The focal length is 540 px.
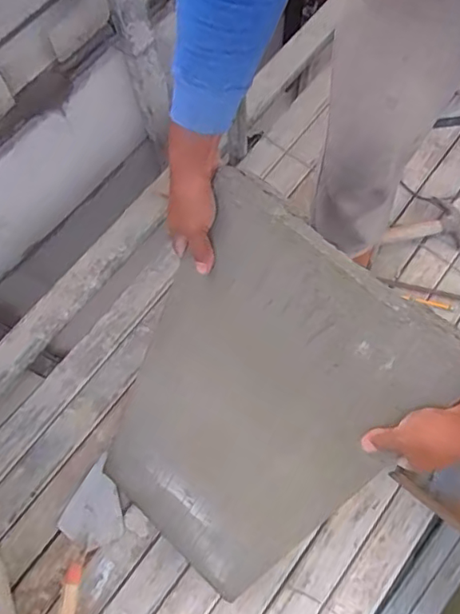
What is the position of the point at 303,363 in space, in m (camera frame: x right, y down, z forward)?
(0.088, 0.066, 0.645)

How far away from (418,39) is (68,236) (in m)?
1.244

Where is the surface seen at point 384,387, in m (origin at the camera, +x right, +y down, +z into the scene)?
(0.165, 0.085, 0.582)

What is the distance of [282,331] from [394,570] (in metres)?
0.677

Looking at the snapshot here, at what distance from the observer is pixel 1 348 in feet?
4.017

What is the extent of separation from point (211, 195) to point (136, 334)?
668mm

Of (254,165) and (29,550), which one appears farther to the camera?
(254,165)

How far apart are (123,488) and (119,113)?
101.0 cm

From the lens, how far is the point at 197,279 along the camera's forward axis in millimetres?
698

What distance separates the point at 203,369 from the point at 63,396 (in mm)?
531

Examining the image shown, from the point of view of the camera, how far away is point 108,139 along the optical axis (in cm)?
154.0

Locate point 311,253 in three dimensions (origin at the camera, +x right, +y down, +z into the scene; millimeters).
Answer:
(85, -57, 568)

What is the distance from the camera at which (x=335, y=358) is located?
61.0 cm

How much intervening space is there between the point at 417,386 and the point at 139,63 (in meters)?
1.106

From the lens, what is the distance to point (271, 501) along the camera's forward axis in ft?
2.551

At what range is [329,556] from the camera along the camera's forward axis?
1.068 m

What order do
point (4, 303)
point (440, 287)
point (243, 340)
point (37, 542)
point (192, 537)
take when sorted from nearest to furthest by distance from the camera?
point (243, 340) < point (192, 537) < point (37, 542) < point (440, 287) < point (4, 303)

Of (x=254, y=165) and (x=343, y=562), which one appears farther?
(x=254, y=165)

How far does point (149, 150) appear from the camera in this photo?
1.683 metres

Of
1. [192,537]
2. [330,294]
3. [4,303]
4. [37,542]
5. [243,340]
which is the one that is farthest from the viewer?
[4,303]

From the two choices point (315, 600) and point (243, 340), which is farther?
point (315, 600)

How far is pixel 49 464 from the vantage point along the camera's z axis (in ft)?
3.764

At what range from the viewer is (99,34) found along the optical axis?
1297 millimetres
